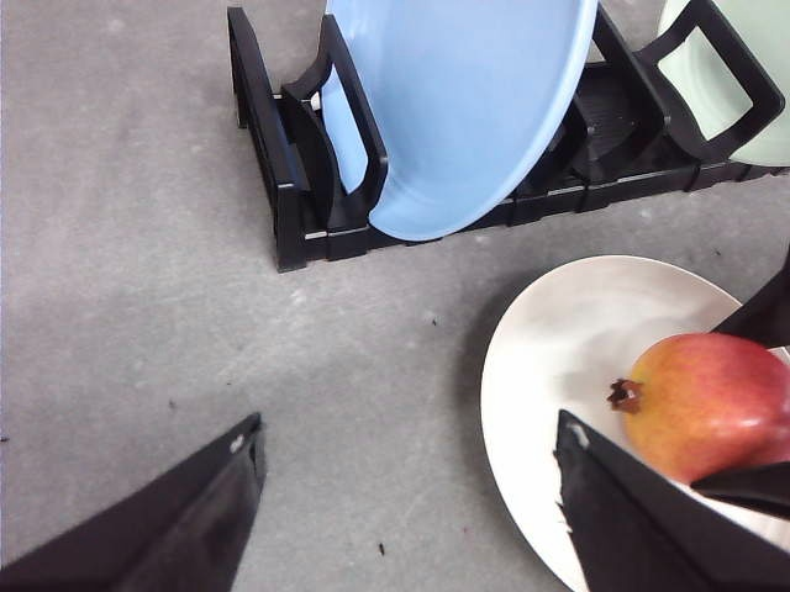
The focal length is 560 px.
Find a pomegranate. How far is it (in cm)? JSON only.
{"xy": [709, 401], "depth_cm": 24.3}
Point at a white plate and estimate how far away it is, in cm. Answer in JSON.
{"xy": [568, 333], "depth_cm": 33.7}
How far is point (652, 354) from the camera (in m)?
0.283
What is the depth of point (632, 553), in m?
0.090
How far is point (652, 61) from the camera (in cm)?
43.1
